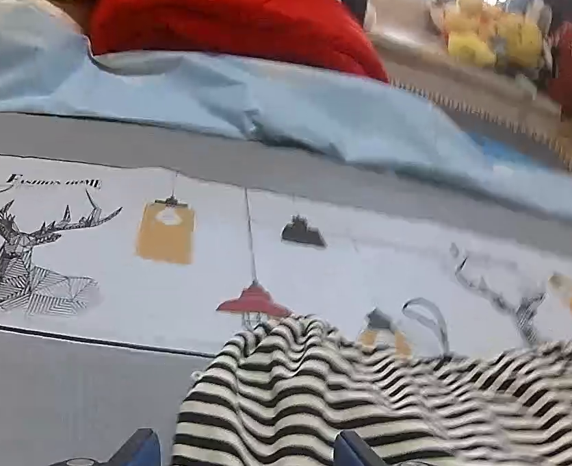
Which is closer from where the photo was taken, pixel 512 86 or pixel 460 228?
pixel 460 228

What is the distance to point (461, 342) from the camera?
1.828ft

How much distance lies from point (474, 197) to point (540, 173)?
0.366 m

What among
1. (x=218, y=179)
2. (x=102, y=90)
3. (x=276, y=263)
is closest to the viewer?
(x=276, y=263)

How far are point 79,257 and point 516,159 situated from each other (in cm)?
108.6

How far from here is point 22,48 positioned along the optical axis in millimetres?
757

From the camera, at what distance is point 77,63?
831 millimetres

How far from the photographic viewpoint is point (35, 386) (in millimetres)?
360

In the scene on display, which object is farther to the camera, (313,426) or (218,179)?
(218,179)

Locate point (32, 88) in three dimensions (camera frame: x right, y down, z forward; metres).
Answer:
(-0.430, -0.267, 0.782)

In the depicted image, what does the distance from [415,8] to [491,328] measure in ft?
5.300

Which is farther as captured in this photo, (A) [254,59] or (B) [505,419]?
(A) [254,59]

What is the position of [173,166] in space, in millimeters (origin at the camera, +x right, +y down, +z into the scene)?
(-160, -98, 717)

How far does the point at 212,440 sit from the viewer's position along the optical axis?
12.59 inches

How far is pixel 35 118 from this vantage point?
2.481ft

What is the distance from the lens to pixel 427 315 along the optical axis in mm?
582

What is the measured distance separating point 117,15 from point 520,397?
2.759 ft

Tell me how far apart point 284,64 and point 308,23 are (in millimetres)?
90

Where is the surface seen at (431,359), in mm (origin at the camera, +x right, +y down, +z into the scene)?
(153, 127, 503)

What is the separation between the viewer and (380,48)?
1392mm

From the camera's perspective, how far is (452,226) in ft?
2.604

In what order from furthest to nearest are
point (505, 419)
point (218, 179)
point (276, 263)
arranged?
1. point (218, 179)
2. point (276, 263)
3. point (505, 419)

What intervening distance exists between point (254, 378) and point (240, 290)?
158mm
